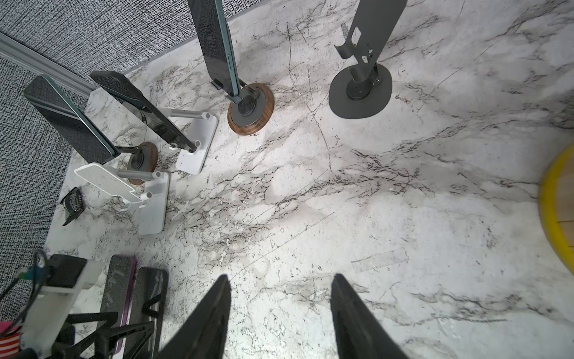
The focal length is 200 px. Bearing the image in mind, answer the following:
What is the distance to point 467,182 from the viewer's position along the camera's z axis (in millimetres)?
208

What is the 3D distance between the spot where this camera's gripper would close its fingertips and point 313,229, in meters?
0.174

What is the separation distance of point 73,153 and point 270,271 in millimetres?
723

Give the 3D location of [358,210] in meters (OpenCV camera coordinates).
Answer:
(0.097, 0.043, 0.245)

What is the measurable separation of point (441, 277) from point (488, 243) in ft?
0.171

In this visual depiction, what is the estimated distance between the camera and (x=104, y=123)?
1.902 feet

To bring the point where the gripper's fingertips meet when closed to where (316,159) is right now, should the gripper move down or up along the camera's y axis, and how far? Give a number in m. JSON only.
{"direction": "up", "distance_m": 0.067}

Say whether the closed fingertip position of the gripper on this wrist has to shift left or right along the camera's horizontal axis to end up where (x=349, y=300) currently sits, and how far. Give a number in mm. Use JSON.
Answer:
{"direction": "right", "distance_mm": 27}

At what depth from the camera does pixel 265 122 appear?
334mm

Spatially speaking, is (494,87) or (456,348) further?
(494,87)

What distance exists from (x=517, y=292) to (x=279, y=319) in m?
0.232

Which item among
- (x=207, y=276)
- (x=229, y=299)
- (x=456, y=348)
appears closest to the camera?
(x=229, y=299)

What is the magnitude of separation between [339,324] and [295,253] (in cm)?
18.4

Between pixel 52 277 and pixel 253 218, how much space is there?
0.236 m

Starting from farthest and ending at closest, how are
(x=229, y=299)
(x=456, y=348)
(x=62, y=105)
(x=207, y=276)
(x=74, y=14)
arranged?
1. (x=74, y=14)
2. (x=62, y=105)
3. (x=207, y=276)
4. (x=456, y=348)
5. (x=229, y=299)

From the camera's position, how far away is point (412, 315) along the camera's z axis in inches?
7.88

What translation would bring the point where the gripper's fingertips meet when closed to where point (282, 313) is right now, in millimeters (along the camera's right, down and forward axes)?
(6, 115, 156)

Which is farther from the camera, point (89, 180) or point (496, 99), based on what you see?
point (89, 180)

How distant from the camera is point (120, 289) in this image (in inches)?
14.35

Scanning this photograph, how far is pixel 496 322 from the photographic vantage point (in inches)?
6.94

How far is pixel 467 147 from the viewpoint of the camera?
0.216 m

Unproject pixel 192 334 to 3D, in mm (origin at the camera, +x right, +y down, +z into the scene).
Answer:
(-26, 47, 62)

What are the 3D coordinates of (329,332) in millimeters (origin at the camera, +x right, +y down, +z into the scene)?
(57, 168, 225)

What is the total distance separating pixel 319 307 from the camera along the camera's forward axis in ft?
0.773

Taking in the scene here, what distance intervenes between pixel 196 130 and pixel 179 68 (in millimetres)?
202

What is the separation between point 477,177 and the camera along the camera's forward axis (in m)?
0.206

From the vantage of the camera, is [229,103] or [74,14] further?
[74,14]
